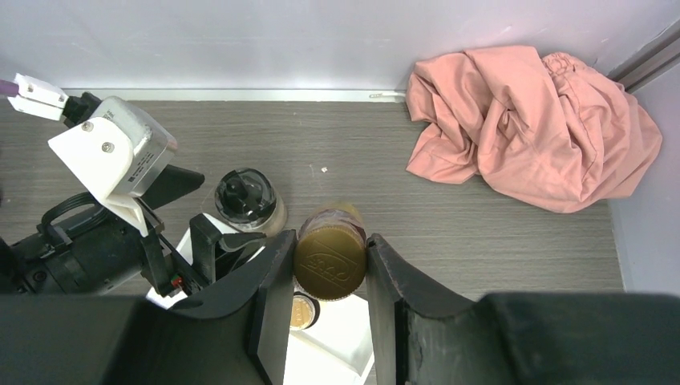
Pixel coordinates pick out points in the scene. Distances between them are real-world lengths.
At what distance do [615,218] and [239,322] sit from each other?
573mm

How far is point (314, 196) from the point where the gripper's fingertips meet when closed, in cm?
33.0

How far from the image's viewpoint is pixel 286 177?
1.590 feet

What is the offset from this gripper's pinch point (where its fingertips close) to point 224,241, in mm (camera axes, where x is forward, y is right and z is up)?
(95, -76, -13)

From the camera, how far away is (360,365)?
420mm

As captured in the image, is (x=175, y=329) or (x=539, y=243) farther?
(x=539, y=243)

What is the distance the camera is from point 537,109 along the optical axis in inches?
15.62

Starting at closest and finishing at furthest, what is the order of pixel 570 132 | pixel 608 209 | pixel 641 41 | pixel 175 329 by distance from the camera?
1. pixel 175 329
2. pixel 570 132
3. pixel 641 41
4. pixel 608 209

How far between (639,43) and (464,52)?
215 millimetres

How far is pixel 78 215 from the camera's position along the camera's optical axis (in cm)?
22.2

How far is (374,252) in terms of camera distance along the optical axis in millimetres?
117

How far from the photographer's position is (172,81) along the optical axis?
51.6 cm

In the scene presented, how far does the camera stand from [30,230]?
1.524ft

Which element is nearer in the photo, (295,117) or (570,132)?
(570,132)

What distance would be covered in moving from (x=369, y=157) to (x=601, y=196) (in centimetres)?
30.1

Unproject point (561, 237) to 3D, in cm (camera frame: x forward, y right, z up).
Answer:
(46.4, 30.5, -5.4)

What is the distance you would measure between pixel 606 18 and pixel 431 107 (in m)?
0.211

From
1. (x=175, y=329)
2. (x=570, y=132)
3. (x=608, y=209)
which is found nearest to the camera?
(x=175, y=329)

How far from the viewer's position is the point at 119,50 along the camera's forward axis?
1.485 ft

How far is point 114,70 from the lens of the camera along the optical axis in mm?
492

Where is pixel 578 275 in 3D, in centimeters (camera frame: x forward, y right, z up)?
(45.1, 31.9, -10.3)

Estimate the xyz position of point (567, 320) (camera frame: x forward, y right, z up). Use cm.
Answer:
(3.2, 2.2, -1.2)

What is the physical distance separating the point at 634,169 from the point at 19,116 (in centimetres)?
84.5

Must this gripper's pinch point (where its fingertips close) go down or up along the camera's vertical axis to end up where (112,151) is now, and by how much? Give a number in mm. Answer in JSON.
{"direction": "up", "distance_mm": 41}

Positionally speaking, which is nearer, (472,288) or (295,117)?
(472,288)

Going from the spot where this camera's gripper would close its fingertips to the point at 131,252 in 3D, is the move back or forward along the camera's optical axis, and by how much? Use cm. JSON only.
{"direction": "forward", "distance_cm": 8.3}

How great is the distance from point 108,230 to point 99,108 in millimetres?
83
